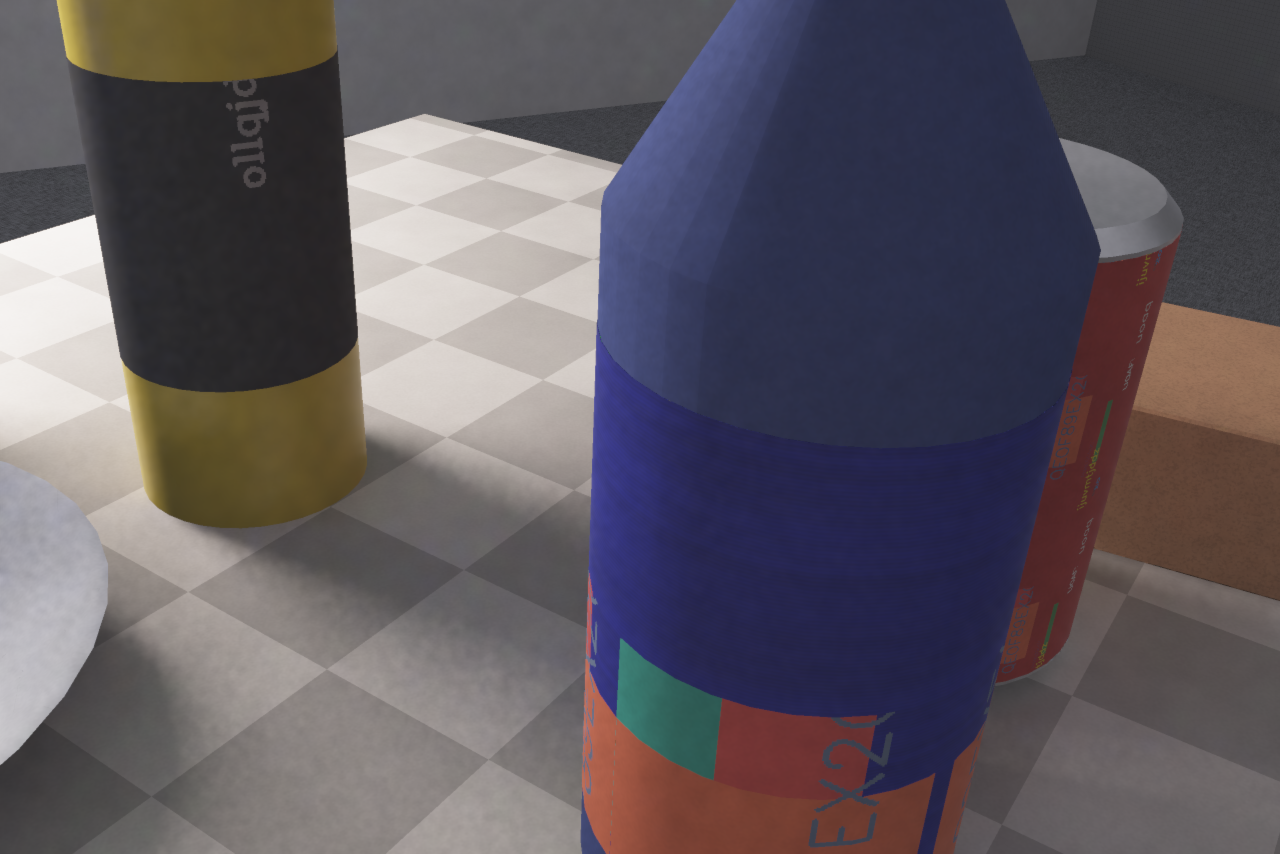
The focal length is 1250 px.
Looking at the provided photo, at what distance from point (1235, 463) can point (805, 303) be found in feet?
0.665

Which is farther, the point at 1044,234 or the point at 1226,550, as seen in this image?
the point at 1226,550

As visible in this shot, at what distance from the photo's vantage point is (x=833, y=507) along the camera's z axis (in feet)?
0.531

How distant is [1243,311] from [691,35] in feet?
5.312

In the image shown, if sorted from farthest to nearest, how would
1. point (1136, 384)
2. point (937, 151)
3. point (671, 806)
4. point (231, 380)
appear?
point (231, 380), point (1136, 384), point (671, 806), point (937, 151)

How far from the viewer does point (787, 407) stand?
0.513 feet

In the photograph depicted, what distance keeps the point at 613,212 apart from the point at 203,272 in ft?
0.500

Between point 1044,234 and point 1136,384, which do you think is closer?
point 1044,234

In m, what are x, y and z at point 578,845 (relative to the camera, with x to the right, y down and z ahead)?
(-0.012, 0.080, 0.239)

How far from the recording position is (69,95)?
2624 millimetres

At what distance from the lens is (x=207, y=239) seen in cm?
28.4

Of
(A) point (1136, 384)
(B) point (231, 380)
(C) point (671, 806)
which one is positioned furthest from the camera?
(B) point (231, 380)

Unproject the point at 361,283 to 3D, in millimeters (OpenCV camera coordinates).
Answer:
(-103, -53, 461)

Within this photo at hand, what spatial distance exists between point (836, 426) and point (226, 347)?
189 millimetres

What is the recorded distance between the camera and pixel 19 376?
0.388 m

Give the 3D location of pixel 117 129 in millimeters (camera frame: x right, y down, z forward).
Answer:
(-114, -65, 274)

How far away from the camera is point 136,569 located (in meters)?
0.307

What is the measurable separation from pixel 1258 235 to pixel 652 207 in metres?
2.841

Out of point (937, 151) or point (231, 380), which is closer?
point (937, 151)

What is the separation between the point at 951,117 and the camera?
0.150 metres

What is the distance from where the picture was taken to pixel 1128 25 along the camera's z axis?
388.9 centimetres

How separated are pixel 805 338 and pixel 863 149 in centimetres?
2.3

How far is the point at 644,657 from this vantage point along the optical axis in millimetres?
189
